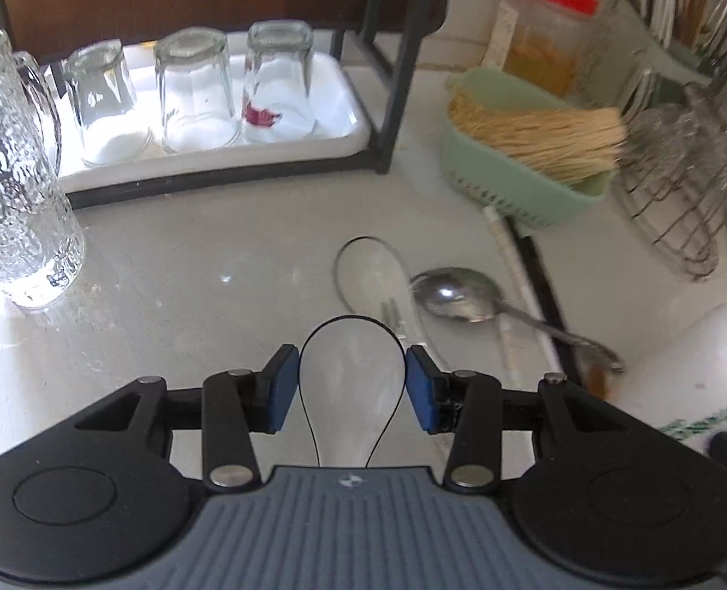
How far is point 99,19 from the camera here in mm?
200

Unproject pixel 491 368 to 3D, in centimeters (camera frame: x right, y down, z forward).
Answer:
(7.6, 4.5, 23.5)

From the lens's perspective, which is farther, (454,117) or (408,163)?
(408,163)

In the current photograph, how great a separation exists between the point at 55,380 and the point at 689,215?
611 millimetres

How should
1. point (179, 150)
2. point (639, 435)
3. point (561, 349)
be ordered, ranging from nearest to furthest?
point (639, 435), point (561, 349), point (179, 150)

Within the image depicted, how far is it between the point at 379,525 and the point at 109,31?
0.33 m

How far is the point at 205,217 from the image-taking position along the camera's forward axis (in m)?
0.26

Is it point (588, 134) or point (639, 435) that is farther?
point (588, 134)

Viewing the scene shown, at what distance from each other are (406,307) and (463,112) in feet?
0.50

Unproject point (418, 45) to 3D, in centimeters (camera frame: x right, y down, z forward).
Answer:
(3.5, -15.1, 21.4)

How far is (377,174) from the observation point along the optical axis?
30.4 centimetres

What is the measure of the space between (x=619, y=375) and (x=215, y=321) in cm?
27.0

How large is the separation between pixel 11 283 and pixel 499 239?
0.33 metres

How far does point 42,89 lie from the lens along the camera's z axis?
0.17 m

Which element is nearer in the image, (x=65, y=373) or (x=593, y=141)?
(x=65, y=373)

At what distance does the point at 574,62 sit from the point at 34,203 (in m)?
0.47

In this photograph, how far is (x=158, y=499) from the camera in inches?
2.09

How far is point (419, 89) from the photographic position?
1.267 ft

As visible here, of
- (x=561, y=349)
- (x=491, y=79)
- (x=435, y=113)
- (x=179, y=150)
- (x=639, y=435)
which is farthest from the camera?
(x=435, y=113)

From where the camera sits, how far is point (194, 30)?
0.23 m

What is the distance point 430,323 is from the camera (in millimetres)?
246

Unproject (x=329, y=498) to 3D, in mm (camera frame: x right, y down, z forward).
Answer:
(-5, 32, 58)

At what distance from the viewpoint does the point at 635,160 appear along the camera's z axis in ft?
1.12
